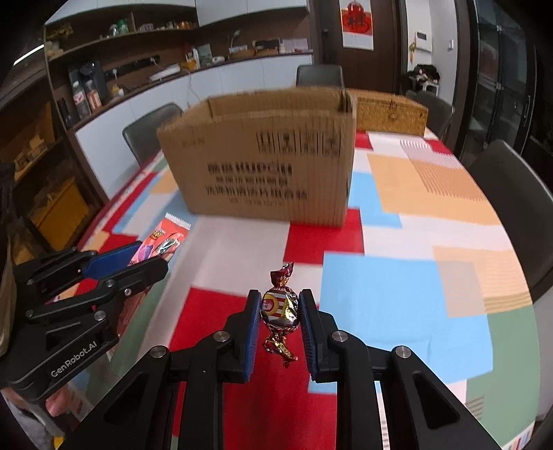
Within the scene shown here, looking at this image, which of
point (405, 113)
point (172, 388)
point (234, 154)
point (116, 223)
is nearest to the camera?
point (172, 388)

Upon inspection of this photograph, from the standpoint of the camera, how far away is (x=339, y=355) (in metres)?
0.067

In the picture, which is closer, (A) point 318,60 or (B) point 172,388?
(B) point 172,388

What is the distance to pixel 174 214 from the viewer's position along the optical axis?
0.332 meters

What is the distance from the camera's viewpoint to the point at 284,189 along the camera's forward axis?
0.241 meters

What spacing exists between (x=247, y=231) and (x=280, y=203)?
62 mm

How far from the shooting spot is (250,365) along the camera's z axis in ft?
0.222

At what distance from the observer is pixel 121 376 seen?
6.18 inches

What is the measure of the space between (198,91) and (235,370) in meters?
1.896

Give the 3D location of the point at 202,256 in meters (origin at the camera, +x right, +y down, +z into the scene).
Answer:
(-0.101, 0.023, 0.266)

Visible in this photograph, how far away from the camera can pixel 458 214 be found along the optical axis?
10.42 inches

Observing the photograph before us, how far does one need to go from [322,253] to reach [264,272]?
72mm

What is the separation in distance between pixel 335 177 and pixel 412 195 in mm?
191

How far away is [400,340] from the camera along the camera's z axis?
0.553 feet

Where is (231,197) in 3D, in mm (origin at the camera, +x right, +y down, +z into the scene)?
(-64, -54, 270)

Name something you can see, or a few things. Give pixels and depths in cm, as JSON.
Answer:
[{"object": "woven basket", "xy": [390, 111], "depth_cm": 43.4}, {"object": "colourful patchwork cloth", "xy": [414, 242], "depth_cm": 24.2}, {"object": "foil-wrapped twist candy", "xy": [280, 308], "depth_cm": 10.6}, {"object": "packet", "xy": [164, 239], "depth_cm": 14.3}]

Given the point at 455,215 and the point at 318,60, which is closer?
the point at 455,215

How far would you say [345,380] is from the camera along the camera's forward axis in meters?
0.052
